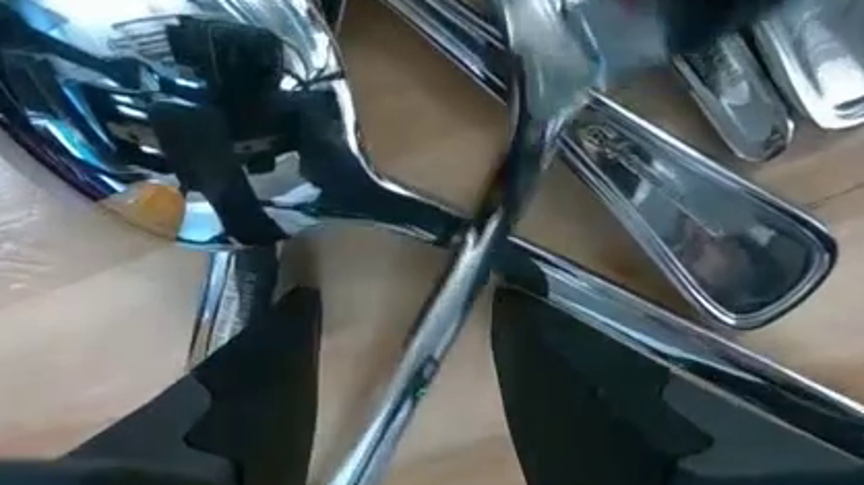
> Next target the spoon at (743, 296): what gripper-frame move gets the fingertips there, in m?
right 0.051 m, up 0.006 m and back 0.005 m
